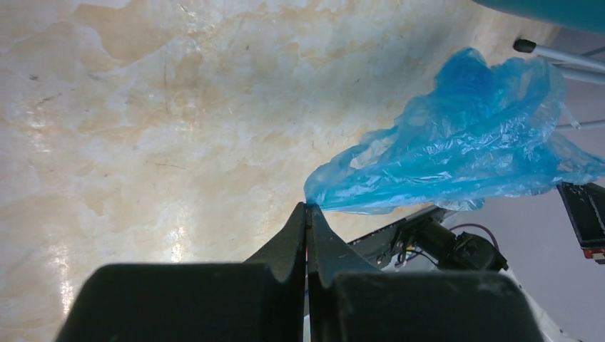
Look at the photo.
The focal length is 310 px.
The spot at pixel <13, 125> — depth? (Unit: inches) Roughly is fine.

Approx. 6 in

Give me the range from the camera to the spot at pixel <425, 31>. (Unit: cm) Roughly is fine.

Approx. 32 cm

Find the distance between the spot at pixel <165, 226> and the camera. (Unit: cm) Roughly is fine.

Approx. 22 cm

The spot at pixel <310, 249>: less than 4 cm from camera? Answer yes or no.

No

